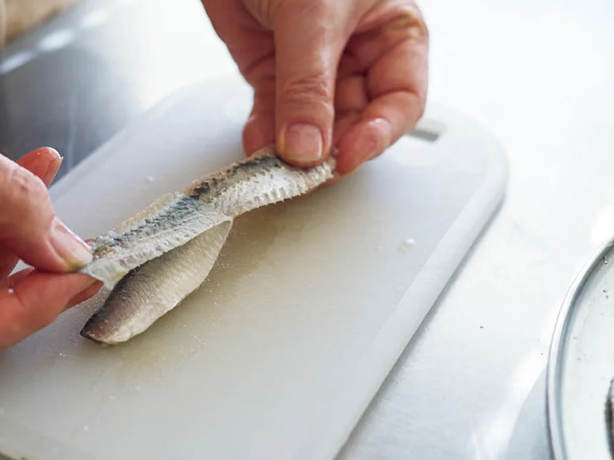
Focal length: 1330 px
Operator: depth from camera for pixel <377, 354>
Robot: Around 47.0 cm
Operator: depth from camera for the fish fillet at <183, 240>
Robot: Around 47.7 cm
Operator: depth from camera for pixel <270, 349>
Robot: Around 47.0 cm
